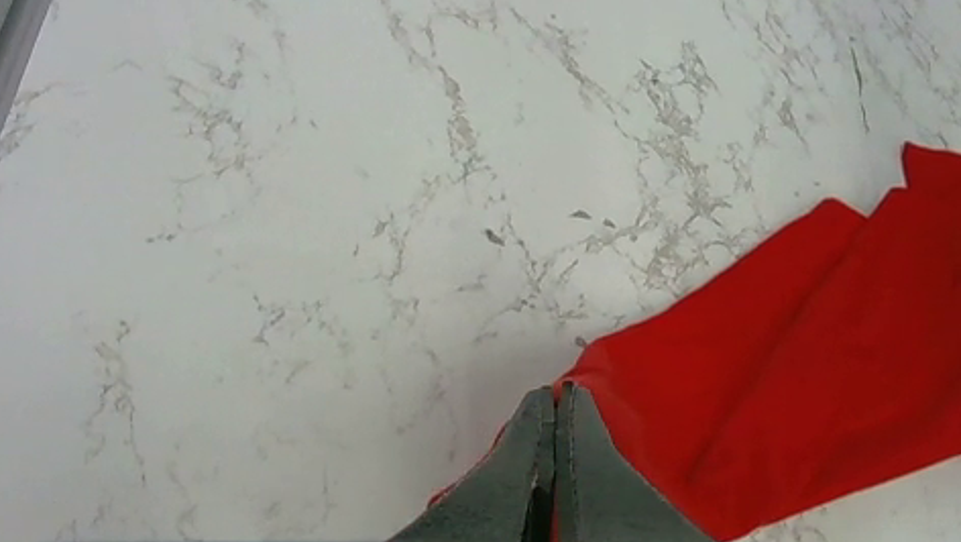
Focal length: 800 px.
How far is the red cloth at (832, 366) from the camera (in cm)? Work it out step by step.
True size: about 18.2 cm
Edges: (781, 231), (877, 484)
Size in the image = sqrt((877 - 781)^2 + (484 - 231)^2) = 271 px
Depth = focal length * true size / size in the image = 800 * 18.2 / 271 = 53.7 cm
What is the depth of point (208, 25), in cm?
51.5
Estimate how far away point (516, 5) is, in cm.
59.3
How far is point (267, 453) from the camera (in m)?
0.423
